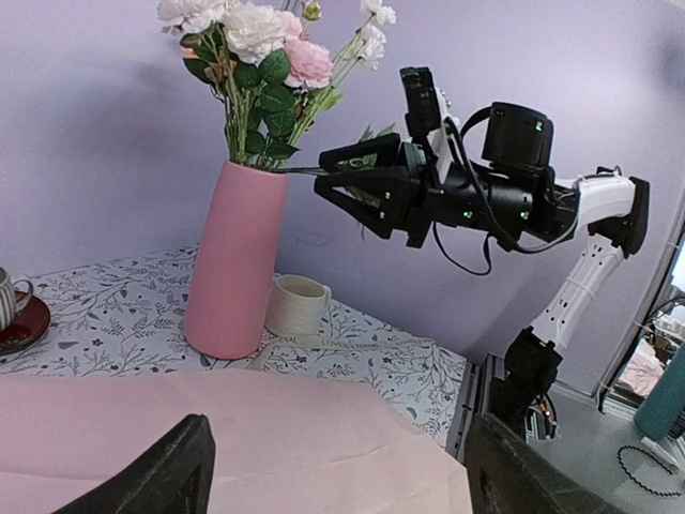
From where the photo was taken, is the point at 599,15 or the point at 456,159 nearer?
the point at 456,159

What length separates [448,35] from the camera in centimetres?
67.4

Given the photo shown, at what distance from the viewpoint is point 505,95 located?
2.141 feet

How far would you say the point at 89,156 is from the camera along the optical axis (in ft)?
1.750

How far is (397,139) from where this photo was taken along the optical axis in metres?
0.325

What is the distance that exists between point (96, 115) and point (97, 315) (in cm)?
34.5

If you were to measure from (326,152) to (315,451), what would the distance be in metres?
0.327

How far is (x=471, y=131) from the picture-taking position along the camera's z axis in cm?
69.6

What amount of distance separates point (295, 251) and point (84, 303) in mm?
534

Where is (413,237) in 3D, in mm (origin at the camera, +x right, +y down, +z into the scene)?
(65, -13, 315)

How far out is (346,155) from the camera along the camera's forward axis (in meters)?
0.333

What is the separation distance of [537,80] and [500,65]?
8.5 cm

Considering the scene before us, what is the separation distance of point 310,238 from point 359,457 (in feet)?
1.944

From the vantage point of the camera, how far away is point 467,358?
779 millimetres

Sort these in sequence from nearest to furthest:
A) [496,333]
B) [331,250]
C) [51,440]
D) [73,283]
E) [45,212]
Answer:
[51,440] < [45,212] < [73,283] < [496,333] < [331,250]

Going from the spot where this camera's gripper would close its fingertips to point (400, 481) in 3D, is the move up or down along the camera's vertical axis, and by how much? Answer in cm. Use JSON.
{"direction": "down", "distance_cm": 21.1}

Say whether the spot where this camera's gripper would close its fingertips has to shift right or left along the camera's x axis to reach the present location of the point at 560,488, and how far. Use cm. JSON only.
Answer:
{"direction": "right", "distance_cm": 4.4}

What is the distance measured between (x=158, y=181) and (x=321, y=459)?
63.1 centimetres

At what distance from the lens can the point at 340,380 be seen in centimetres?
53.0

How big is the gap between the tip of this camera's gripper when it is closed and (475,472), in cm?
4.0

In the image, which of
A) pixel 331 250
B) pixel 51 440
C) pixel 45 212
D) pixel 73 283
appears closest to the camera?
pixel 51 440

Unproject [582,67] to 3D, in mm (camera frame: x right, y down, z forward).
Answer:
(502, -379, 569)

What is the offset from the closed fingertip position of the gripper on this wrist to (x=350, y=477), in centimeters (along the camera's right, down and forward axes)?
(1.2, 19.8, 26.0)

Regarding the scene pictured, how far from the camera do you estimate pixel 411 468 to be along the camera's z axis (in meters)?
0.379

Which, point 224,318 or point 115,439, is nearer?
point 115,439

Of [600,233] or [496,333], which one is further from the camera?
[496,333]

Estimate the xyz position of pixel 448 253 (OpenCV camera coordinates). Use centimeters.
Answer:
(23.7, 0.2, 76.5)
